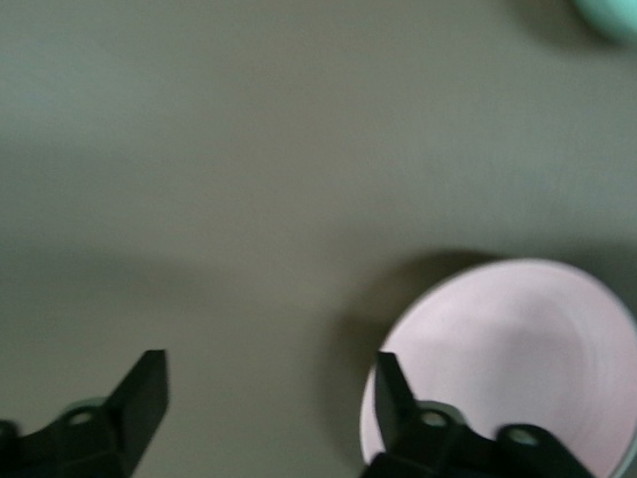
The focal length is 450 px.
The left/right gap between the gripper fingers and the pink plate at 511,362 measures 15.9 cm right.
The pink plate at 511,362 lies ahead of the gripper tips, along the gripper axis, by 14.0 cm.
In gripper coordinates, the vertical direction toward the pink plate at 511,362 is down.
